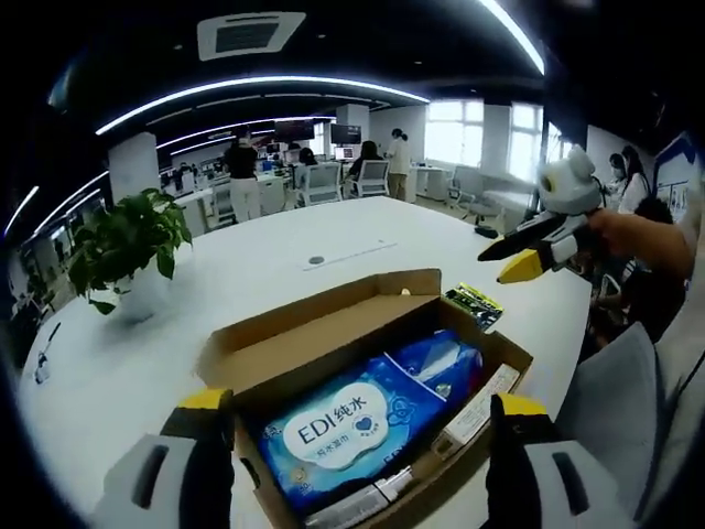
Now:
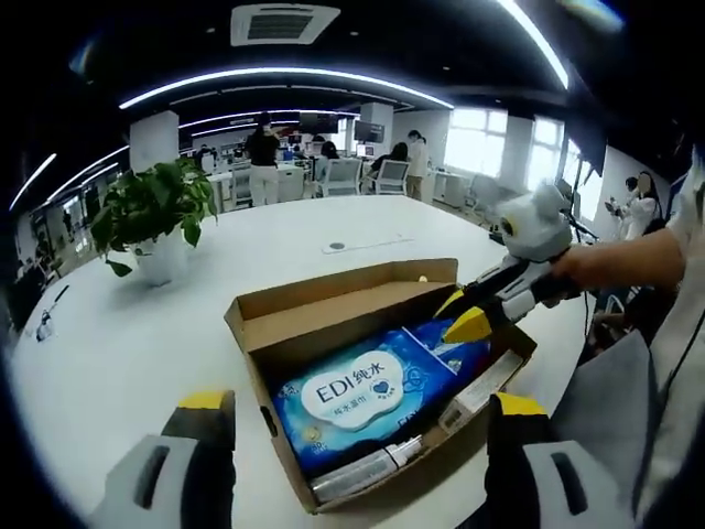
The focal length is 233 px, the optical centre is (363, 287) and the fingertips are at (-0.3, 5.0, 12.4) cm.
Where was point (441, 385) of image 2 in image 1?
[428, 415]
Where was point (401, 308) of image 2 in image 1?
[381, 332]
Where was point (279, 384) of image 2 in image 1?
[261, 425]
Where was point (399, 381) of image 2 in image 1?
[383, 415]
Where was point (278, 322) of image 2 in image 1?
[255, 358]
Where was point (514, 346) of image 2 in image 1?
[509, 361]
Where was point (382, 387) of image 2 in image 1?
[365, 423]
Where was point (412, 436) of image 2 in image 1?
[401, 468]
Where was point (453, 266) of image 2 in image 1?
[436, 277]
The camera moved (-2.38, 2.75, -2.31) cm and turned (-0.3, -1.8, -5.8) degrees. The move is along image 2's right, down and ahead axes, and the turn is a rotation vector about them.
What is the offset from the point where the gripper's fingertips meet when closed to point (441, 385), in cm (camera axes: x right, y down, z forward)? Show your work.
Match in image 1: (428, 415)
Lens distortion: too large to triangulate
Depth ≈ 21.9 cm
Right of the camera ≈ 8.2 cm
Down from the camera ≈ 10.2 cm
Offset = (right, down, depth) - fingertips = (8.2, 10.2, 21.9) - (-0.3, 5.0, 12.4) = (8.5, 5.2, 9.5) cm
Between the fingers? no
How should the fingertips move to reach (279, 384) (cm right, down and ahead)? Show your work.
Match in image 1: (261, 425)
Lens distortion: too large to triangulate
Depth ≈ 22.2 cm
Right of the camera ≈ -9.0 cm
Down from the camera ≈ 10.3 cm
Offset = (right, down, depth) - fingertips = (-9.0, 10.3, 22.2) - (-0.3, 5.0, 12.4) = (-8.7, 5.3, 9.8) cm
Between the fingers? no
